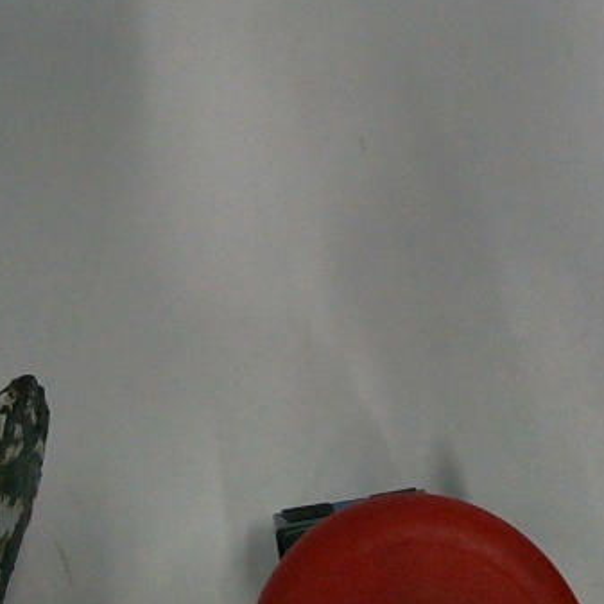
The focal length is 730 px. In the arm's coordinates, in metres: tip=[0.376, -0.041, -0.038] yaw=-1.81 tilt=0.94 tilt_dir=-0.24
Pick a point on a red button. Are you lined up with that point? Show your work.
Red button: at (405, 569)
Going straight down, the gripper lands at: (334, 445)
Gap right in the picture ≈ 0.004 m
Gap up in the picture ≈ -0.022 m
Picture right, in the arm's axes = (cos(yaw), sin(yaw)) = (cos(-1.81), sin(-1.81)) = (-0.237, -0.972)
Picture up, in the arm's axes = (-sin(yaw), cos(yaw)) = (0.972, -0.237)
Move = gap right · picture right + gap up · picture up = 0.004 · (-0.237, -0.972) + (-0.022) · (0.972, -0.237) = (-0.022, 0.001) m
New position = tip + move = (0.376, -0.041) + (-0.022, 0.001) = (0.354, -0.040) m
Length of the move = √((-0.022)² + 0.001²) = 0.022 m
Lined up (within 0.02 m)? 0.022 ≥ 0.02, so no
